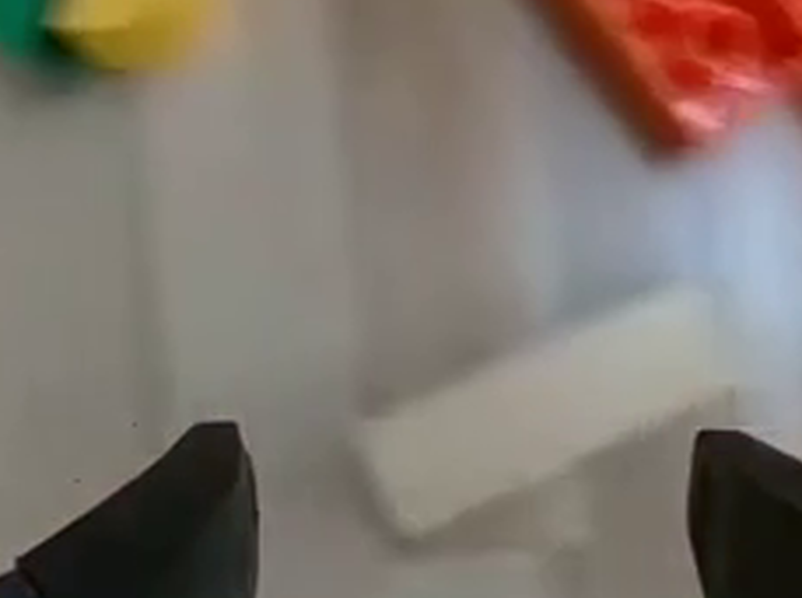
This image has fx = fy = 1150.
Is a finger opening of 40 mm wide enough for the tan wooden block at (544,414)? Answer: yes
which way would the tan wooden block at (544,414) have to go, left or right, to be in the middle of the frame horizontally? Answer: left
